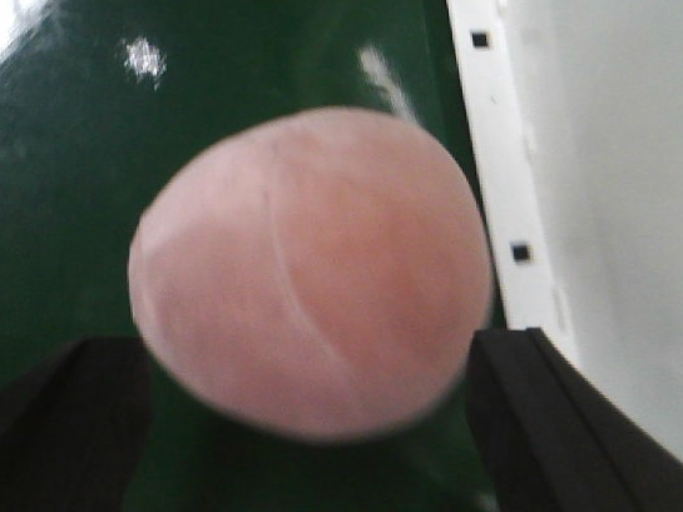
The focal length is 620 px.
**Question:** nearer the camera? the spot at pixel (4, 339) or the pinkish-beige fruit at (308, 274)
**Answer:** pinkish-beige fruit at (308, 274)

**Question:** Depth to the spot at pixel (44, 97), please. I need it in cm. Just the number.
**Answer:** 20.8

**Question:** Depth check: is the box wall at (628, 194) in front of the spot at pixel (519, 149) from the camera's point of view? Reply YES or NO.
**Answer:** YES

**Question:** How do the spot at pixel (59, 258) and the spot at pixel (465, 23) compare, which is closer to the camera?
**Answer:** spot at pixel (59, 258)

**Question:** Give the depth of the spot at pixel (588, 128) relative to the camera. I need it in cm. Just the number.
**Answer:** 19.0

**Question:** Along the viewing direction, how far away is the spot at pixel (184, 84)? I need it in cm. Just the number.
**Answer:** 21.9

**Question:** What's the distance between the spot at pixel (519, 149) and the pinkish-beige fruit at (308, 274)? I need it in cm. Just the number.
**Answer:** 11.5

